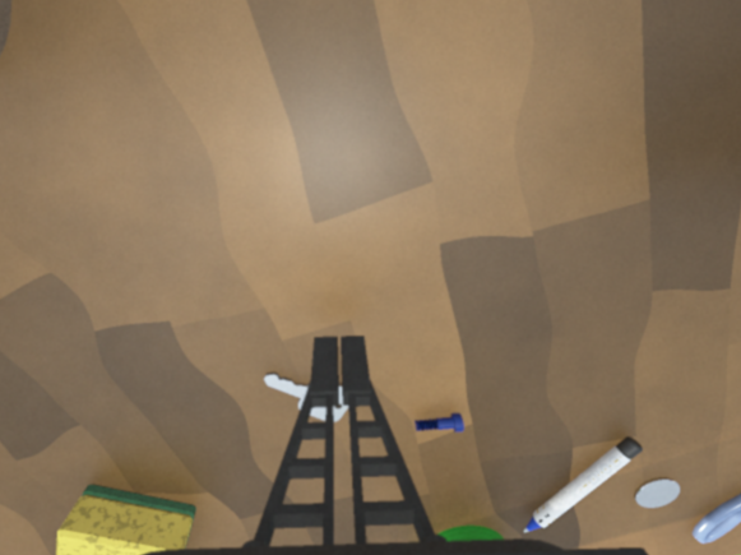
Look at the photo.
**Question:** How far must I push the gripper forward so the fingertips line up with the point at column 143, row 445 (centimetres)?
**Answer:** 1.3

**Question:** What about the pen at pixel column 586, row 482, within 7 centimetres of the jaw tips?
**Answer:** No

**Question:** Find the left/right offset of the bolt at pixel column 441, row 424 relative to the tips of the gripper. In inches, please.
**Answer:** 2.1 to the right

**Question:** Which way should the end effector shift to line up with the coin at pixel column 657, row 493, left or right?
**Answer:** right

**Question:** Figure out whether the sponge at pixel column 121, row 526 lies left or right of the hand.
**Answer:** left

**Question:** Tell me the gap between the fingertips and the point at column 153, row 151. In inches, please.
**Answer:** 4.3

